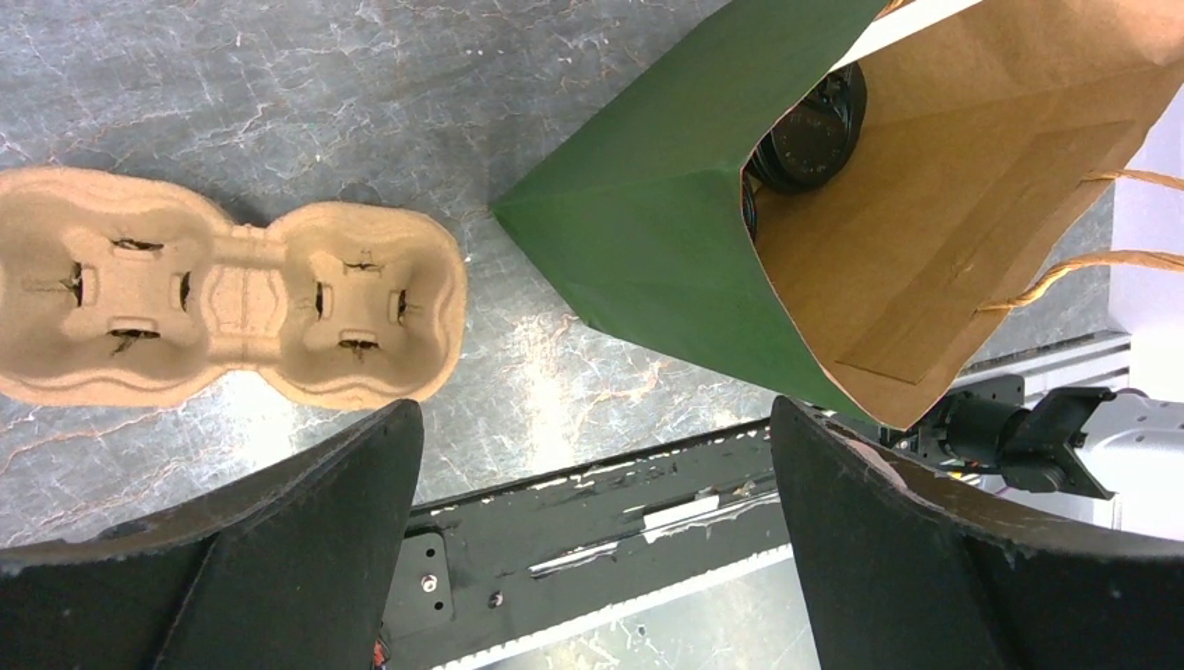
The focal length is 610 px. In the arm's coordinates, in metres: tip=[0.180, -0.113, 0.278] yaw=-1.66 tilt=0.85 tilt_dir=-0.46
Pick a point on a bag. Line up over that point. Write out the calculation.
Bag: pixel (1021, 94)
Where the gripper would land: (458, 337)
Error right in the picture ≈ 0.260 m
Error up in the picture ≈ 0.122 m
Picture right, in the arm's axes = (cos(yaw), sin(yaw)) = (cos(-1.66), sin(-1.66)) = (-0.089, -0.996)
Picture up, in the arm's axes = (-sin(yaw), cos(yaw)) = (0.996, -0.089)
Move = error right × picture right + error up × picture up = 0.260 × (-0.089, -0.996) + 0.122 × (0.996, -0.089) = (0.098, -0.270) m
Goal = tip + move = (0.180, -0.113) + (0.098, -0.270) = (0.278, -0.383) m
Length of the move = √(0.098² + (-0.270)²) = 0.287 m
Lined up before the move (within 0.02 m)? 0.287 ≥ 0.02, so no
